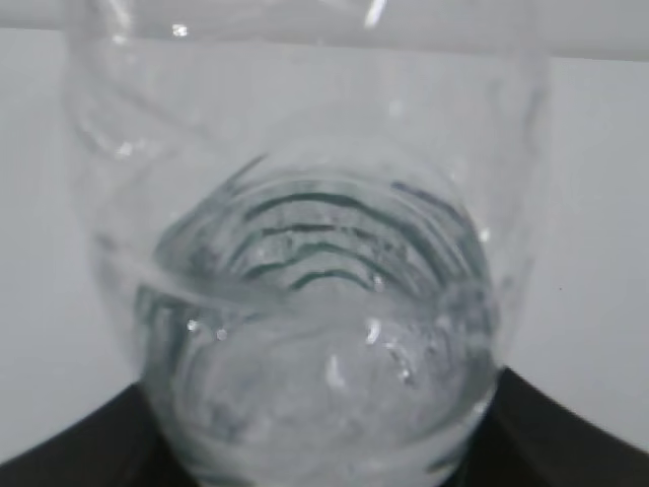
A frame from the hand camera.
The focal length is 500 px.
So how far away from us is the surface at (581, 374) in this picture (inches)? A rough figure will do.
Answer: Estimated at 8 in.
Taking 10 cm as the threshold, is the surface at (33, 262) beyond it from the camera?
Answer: Yes.
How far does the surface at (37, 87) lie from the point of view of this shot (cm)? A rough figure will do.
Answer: I'd say 38 cm.
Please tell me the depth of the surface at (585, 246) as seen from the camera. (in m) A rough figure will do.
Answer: Around 0.25 m.
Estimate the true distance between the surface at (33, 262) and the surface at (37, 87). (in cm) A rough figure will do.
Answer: 19 cm
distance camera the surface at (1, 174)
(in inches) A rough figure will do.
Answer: That's 12 in.
